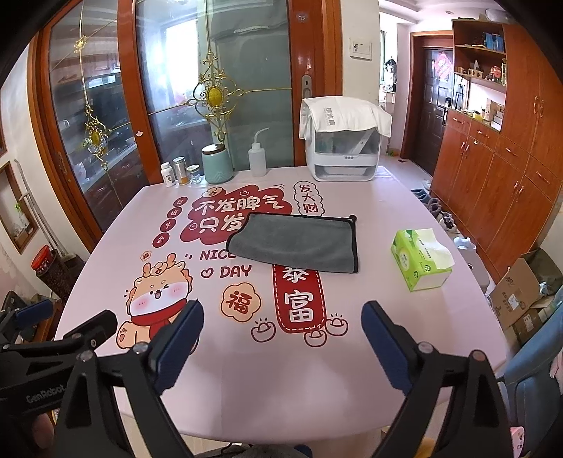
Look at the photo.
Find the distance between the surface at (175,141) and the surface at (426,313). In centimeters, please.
around 103.3 centimeters
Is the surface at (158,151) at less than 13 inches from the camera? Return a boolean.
false
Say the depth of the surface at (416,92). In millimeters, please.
around 2089 millimeters
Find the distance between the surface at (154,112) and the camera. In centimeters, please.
around 65.8 centimeters
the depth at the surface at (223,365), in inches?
around 12.3 inches
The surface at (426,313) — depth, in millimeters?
around 351 millimeters
